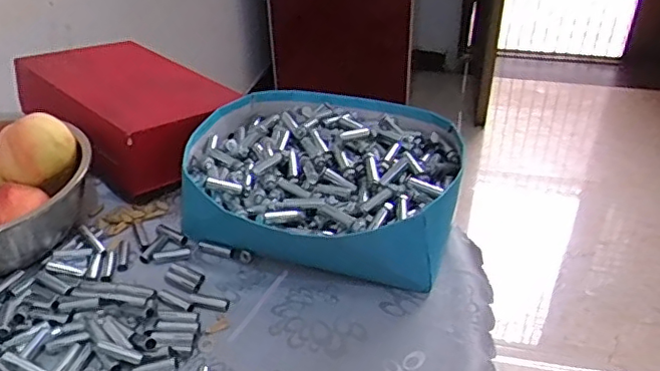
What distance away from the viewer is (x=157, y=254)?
628 millimetres

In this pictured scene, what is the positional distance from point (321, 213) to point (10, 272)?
322 millimetres

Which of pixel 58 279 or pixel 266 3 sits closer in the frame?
pixel 58 279

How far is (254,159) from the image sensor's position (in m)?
0.65

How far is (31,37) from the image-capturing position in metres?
1.22

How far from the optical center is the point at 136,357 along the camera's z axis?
1.650ft

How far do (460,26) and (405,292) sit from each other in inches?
91.48

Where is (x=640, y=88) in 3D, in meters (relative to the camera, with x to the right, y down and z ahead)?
(1.336, -0.416, 2.506)

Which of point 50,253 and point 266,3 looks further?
point 266,3

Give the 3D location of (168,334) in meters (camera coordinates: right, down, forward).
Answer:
(-0.150, 0.138, 0.539)

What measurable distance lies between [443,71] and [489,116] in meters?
0.37

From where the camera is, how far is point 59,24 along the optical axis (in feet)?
4.20

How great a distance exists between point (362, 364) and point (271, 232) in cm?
14.6

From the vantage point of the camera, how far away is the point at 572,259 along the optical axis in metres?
1.70

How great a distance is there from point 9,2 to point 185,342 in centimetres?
94.2

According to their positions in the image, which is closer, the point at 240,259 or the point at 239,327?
the point at 239,327

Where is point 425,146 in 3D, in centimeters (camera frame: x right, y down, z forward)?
(11.2, -4.5, 68.1)

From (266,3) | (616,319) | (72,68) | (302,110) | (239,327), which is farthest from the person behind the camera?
(266,3)

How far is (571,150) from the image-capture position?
239.2 centimetres

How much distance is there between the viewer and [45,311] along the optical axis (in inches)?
21.89

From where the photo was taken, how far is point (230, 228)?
0.59m

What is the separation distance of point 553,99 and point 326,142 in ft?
7.68

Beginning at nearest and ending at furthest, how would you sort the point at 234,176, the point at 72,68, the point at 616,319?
1. the point at 234,176
2. the point at 72,68
3. the point at 616,319
